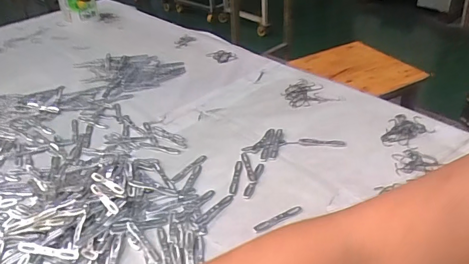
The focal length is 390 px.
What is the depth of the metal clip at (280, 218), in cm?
47.9
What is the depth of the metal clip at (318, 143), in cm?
59.4
